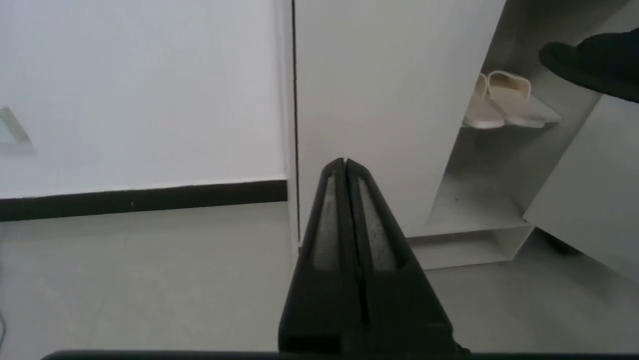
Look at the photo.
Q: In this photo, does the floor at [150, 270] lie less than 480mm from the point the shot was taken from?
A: No
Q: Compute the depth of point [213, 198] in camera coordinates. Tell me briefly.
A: In this image, the depth of point [213, 198] is roughly 964mm.
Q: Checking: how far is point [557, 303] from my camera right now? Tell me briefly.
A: From the lens, point [557, 303] is about 812mm away.
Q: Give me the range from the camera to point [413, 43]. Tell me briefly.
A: Looking through the camera, point [413, 43] is about 436mm away.
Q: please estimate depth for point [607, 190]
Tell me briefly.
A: The estimated depth of point [607, 190] from the camera is 622mm.
